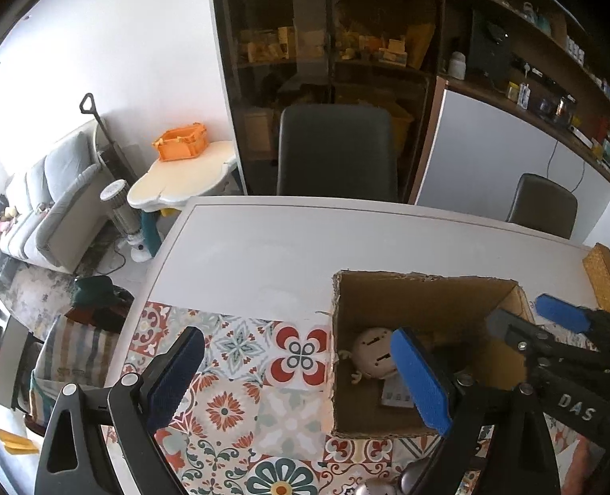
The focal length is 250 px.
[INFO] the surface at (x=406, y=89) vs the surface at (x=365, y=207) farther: the surface at (x=406, y=89)
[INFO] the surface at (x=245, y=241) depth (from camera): 46 centimeters
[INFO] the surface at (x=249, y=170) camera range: 117 centimeters
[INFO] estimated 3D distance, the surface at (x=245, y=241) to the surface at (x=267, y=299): 14 centimeters
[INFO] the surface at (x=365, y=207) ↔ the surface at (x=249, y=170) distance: 83 centimeters
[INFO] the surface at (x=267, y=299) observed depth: 38 centimeters
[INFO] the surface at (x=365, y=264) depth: 42 centimeters
